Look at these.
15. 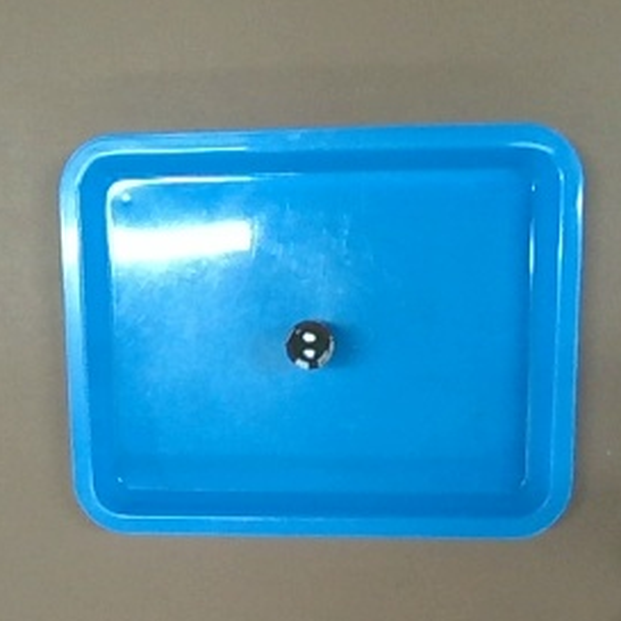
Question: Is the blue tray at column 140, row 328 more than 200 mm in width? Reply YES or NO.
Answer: YES

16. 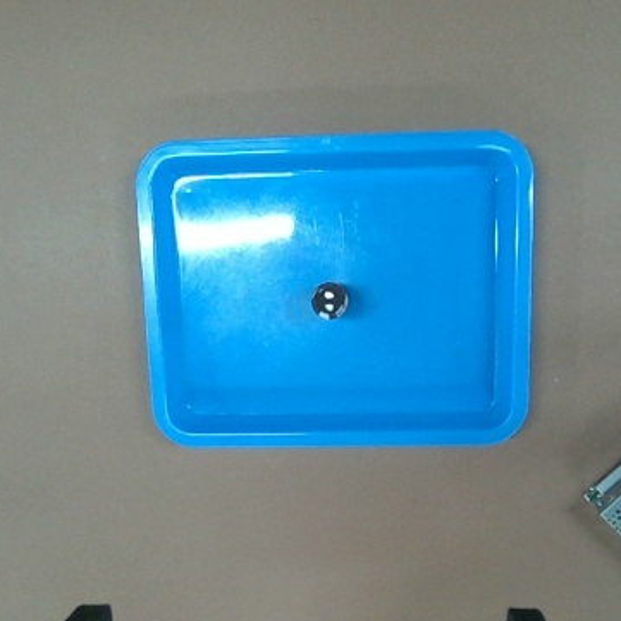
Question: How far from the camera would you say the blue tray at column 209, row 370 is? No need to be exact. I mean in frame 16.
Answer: 613 mm

